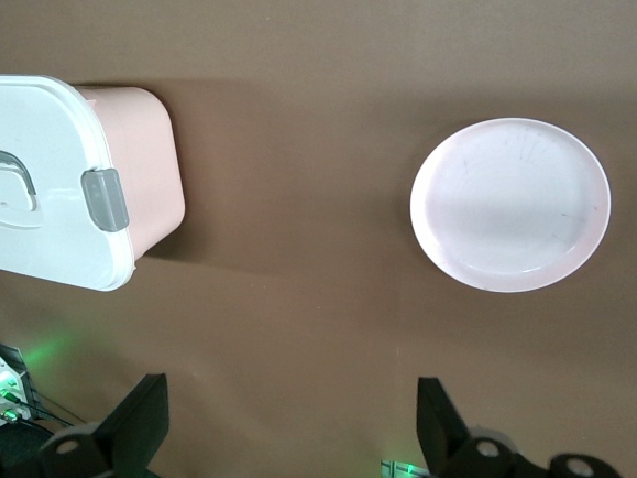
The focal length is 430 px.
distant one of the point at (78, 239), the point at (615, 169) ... the point at (78, 239)
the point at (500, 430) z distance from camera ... 55 cm
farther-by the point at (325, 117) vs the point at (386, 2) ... 7 cm
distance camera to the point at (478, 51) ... 39 cm
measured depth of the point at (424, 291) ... 51 cm
